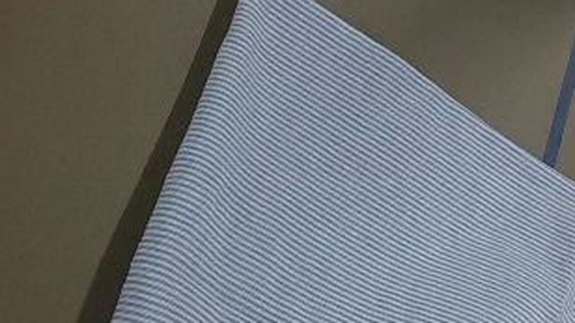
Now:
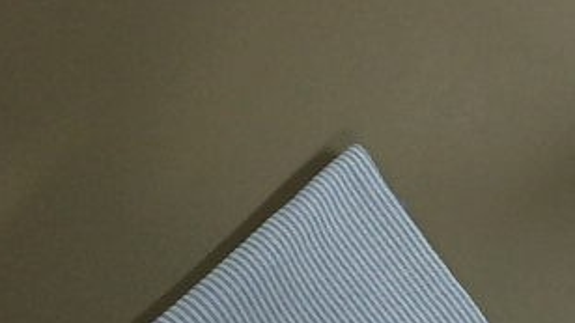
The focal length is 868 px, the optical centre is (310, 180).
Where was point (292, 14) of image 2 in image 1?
out of view
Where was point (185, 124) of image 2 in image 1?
[100, 75]
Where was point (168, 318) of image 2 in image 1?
[141, 239]
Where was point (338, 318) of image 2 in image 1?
[276, 195]
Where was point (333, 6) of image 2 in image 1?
out of view
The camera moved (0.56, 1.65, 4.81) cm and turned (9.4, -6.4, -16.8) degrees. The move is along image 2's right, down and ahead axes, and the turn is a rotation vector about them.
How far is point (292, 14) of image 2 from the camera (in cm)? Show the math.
Match in image 1: out of view, so can't triangulate
Estimated depth ≈ 30.6 cm
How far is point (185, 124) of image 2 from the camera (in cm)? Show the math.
Match in image 1: (100, 75)
Lens distortion: small
With the camera's turn undone = (100, 75) rotated by (-9.4, 6.4, 16.8) degrees = (218, 176)
Parallax in y = 176 - 124 = 52 px
Pixels from centre = 176 - 180 = -4 px
Depth = (focal length × move down - pixels from centre × move ahead) / parallax = (868 × 1.65 - (-4) × 4.81) / 52 = (1432.2 - (-19.24)) / 52 = 1451.44 / 52 = 27.9 cm
